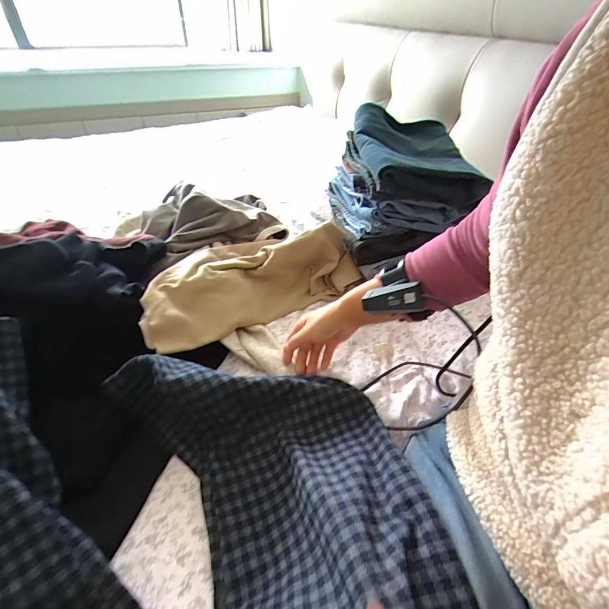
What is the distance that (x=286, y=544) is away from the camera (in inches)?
14.07

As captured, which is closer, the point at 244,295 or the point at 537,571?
the point at 537,571

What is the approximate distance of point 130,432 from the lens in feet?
1.604

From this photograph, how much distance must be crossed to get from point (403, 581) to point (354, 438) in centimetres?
17.0

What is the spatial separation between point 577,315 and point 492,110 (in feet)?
3.434

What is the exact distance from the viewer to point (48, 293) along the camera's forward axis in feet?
1.614

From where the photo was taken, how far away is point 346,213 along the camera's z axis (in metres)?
0.731

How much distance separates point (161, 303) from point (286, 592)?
0.409 meters

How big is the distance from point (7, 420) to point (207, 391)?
206 mm

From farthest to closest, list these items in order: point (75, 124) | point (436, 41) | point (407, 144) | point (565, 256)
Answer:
point (75, 124) → point (436, 41) → point (407, 144) → point (565, 256)

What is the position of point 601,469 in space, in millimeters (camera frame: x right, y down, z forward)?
(130, 72, 150)

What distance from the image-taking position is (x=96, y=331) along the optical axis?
0.524m

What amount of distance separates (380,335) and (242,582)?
406 millimetres

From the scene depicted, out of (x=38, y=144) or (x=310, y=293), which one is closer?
(x=310, y=293)

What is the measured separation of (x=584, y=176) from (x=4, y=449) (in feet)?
1.779

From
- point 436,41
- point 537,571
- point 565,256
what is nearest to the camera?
point 565,256

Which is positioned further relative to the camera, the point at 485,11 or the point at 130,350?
the point at 485,11

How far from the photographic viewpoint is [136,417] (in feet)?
1.616

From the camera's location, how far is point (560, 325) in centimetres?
18.0

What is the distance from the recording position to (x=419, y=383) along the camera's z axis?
0.536 metres

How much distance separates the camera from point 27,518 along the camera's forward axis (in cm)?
32.2

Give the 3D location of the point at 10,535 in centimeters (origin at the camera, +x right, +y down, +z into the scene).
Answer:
(-26.8, 21.1, 31.2)

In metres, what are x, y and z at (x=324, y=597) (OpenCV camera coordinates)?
(0.017, 0.251, 0.294)
